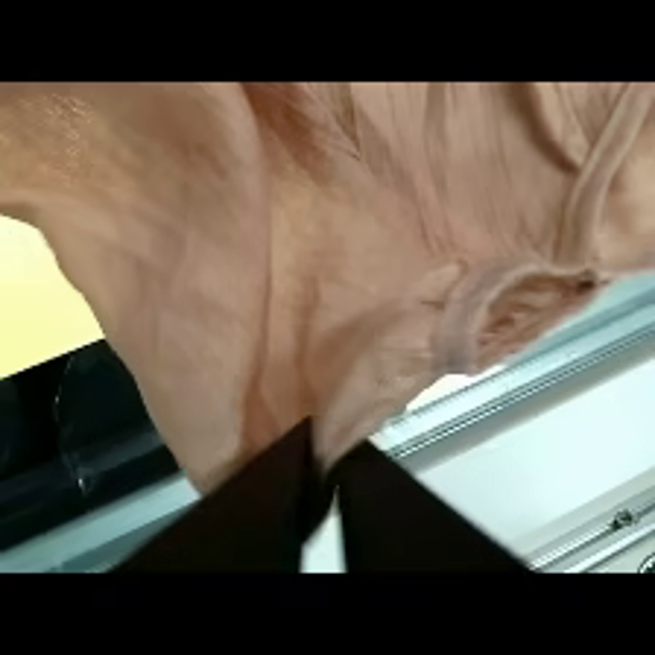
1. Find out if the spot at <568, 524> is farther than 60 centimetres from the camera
no
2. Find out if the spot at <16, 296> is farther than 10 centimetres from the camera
yes
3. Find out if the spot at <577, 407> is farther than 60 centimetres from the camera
no
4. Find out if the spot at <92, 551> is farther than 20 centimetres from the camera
yes
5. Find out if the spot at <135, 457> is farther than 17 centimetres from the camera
yes
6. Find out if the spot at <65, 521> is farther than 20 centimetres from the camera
yes
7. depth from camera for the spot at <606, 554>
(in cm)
33.4 centimetres
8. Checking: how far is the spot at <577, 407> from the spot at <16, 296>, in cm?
23.5 centimetres
